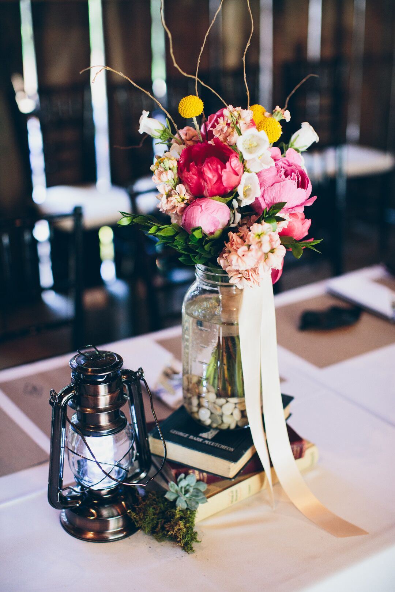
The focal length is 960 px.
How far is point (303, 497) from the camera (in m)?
1.035
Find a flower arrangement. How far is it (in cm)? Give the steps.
Pixel: (230, 189)
Endpoints: (184, 96), (276, 279)
Span in pixels = sqrt((276 - 184)**2 + (279 - 96)**2) = 205 px
Actual span ~ 20.3 cm
Distance from the camera = focal length * actual span / span in pixels = 960 * 20.3 / 205 = 95.1 cm
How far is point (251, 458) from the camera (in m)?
1.043
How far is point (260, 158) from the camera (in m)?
0.937
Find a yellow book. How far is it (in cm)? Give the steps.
Pixel: (248, 486)
Endpoints: (196, 512), (317, 453)
Span in pixels = sqrt((317 - 196)**2 + (512 - 453)**2) = 135 px
Actual span ~ 14.6 cm
Distance from the camera = focal length * actual span / span in pixels = 960 * 14.6 / 135 = 103.8 cm
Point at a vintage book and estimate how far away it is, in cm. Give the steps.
Pixel: (217, 479)
Endpoints: (163, 476), (305, 447)
Span in pixels = sqrt((305 - 163)**2 + (476 - 447)**2) = 145 px
Actual span ~ 15.5 cm
Distance from the camera = focal length * actual span / span in pixels = 960 * 15.5 / 145 = 102.6 cm
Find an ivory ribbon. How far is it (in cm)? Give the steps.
Pixel: (272, 408)
Endpoints: (244, 289), (334, 535)
Span in pixels = sqrt((334 - 244)**2 + (535 - 289)**2) = 262 px
Actual span ~ 28.1 cm
Distance from the camera = focal length * actual span / span in pixels = 960 * 28.1 / 262 = 103.0 cm
